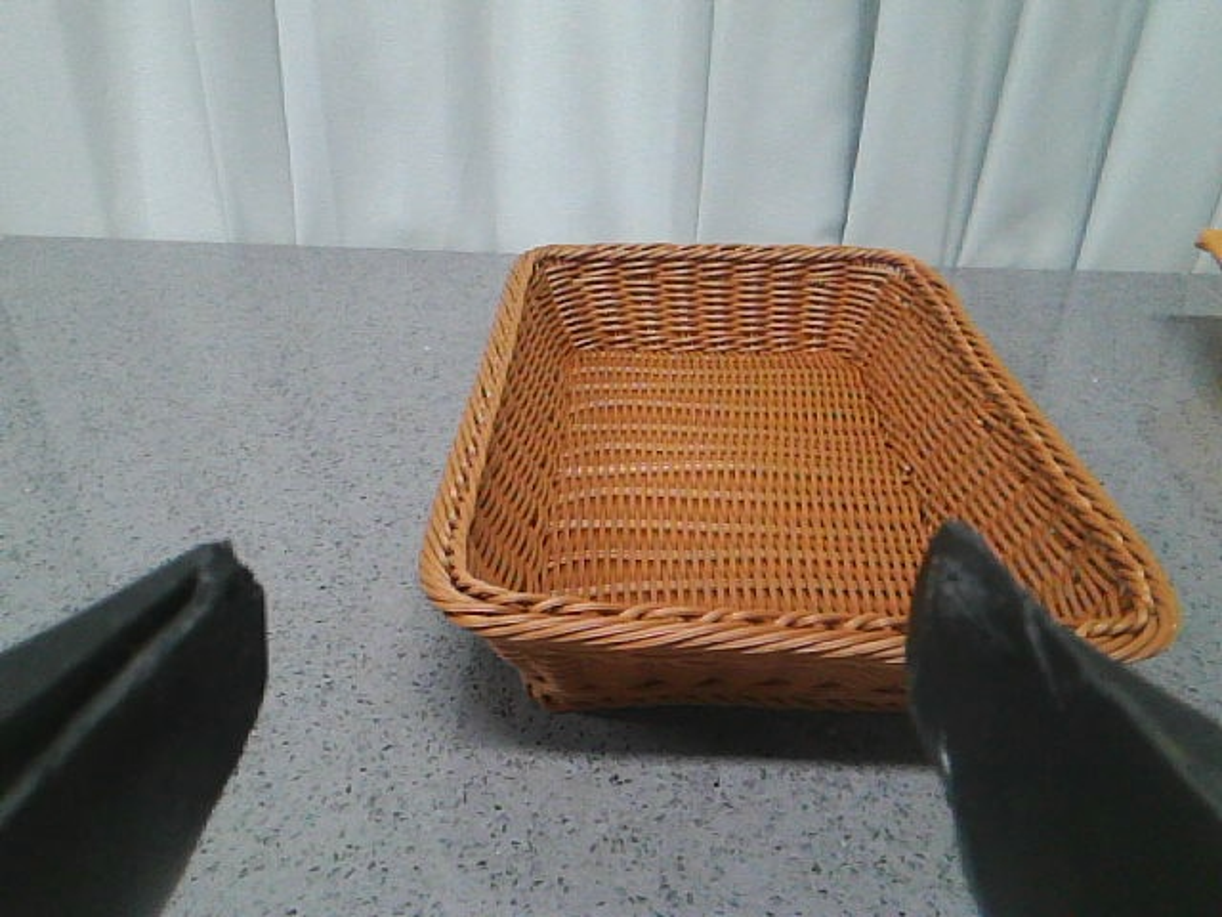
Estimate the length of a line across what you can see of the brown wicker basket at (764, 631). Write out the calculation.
Actual size ≈ 24.1 cm
Edge pixels: (443, 477), (1093, 477)
Size in pixels = 1093 - 443 = 650 px
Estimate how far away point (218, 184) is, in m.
0.711
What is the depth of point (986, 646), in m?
0.087
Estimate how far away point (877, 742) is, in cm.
32.4
